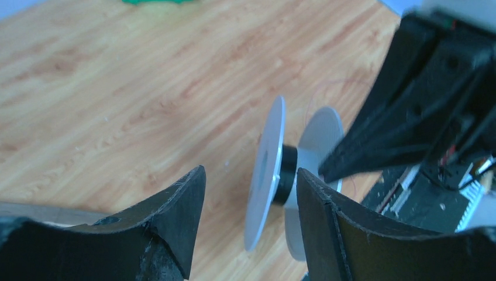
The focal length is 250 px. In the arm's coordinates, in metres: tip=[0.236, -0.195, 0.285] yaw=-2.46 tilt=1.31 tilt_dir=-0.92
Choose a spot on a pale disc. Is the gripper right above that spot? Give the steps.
Pale disc: pixel (262, 199)
Going straight down, the gripper lands at: (231, 223)
Error right in the image ~ 0.022 m
Error up in the image ~ 0.004 m
Image right, in the arm's axes = (cos(yaw), sin(yaw)) = (cos(-2.46), sin(-2.46)) = (-0.777, -0.630)
Image up, in the arm's axes = (-sin(yaw), cos(yaw)) = (0.630, -0.777)
Move = error right * image right + error up * image up = 0.022 * (-0.777, -0.630) + 0.004 * (0.630, -0.777) = (-0.015, -0.017) m
Goal = tip + move = (0.236, -0.195) + (-0.015, -0.017) = (0.221, -0.212) m
Distance to move = sqrt((-0.015)**2 + (-0.017)**2) = 0.023 m
Lined up (within 0.02 m)? 0.023 >= 0.02, so no
